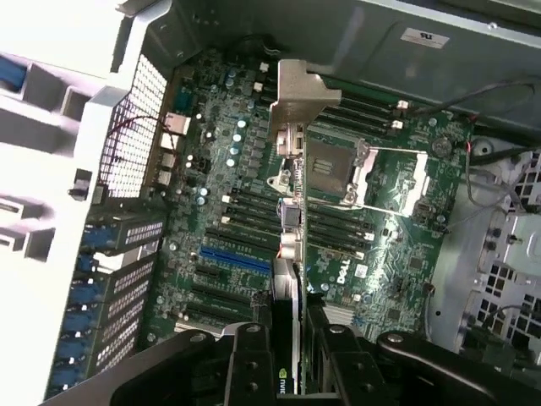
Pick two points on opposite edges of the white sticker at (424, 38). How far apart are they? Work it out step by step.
True span ~ 3.0 cm
Edge pixels: (403, 33), (445, 43)
Span in the image = sqrt((445 - 403)**2 + (43 - 33)**2) = 43 px
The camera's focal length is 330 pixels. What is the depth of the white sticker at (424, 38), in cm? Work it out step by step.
Depth = focal length * true span / span in the image = 330 * 3.0 / 43 = 23.0 cm
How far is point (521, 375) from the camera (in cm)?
27.7
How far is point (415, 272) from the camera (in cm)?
34.5
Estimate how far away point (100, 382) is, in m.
0.078
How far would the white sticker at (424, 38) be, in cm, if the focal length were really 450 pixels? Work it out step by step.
Depth = focal length * true span / span in the image = 450 * 3.0 / 43 = 31.4 cm
